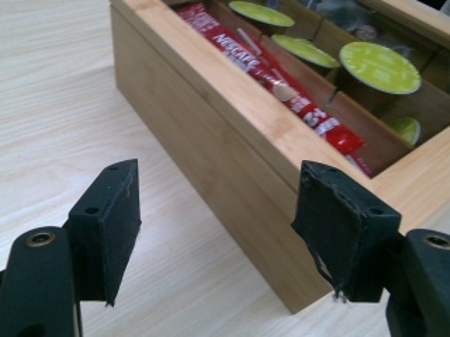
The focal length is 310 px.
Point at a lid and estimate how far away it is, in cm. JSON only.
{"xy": [374, 63], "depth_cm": 19.8}
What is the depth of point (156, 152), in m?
0.24
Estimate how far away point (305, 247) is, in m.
0.13
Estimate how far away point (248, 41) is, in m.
0.20
